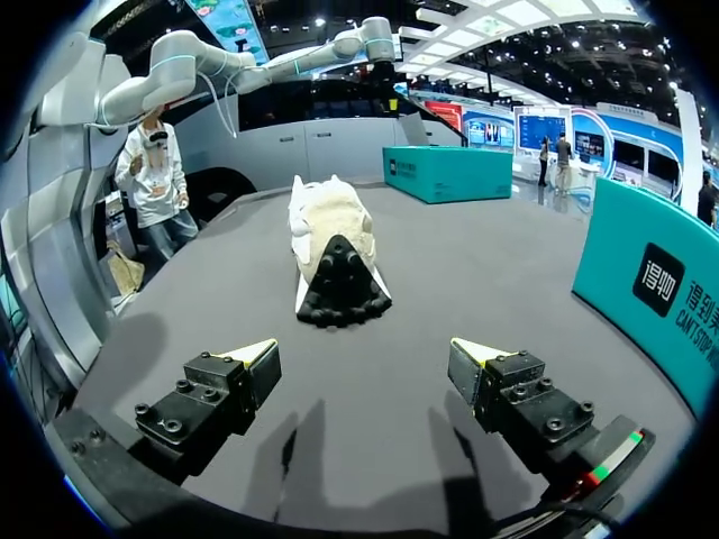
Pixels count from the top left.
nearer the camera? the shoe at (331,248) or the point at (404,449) the point at (404,449)
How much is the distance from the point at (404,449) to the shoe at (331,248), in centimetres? 15.0 cm
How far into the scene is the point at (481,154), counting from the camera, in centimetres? 53.0 cm
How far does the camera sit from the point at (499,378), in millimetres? 63 mm
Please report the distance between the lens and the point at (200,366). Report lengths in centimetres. 6.4 cm
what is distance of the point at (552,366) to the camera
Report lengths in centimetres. 13.1 cm
